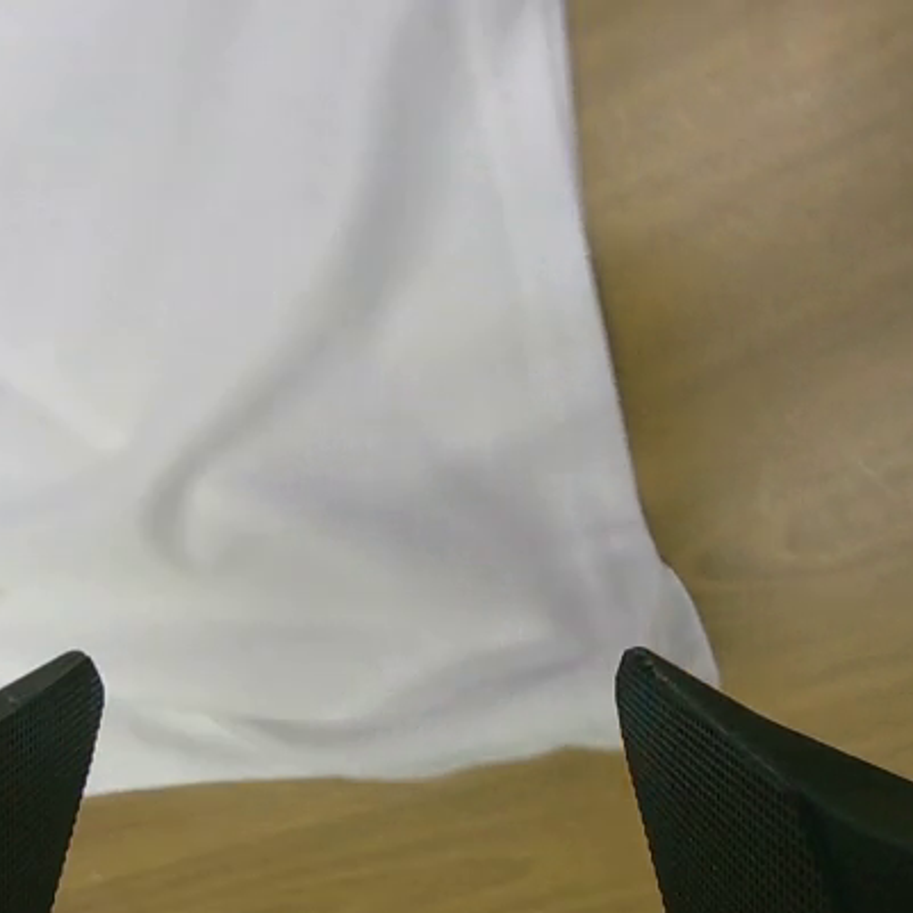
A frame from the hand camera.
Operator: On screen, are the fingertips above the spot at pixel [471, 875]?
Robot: Yes.
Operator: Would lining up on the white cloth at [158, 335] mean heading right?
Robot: No.
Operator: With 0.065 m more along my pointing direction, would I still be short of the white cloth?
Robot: Yes.
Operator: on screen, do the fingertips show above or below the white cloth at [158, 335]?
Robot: Below.
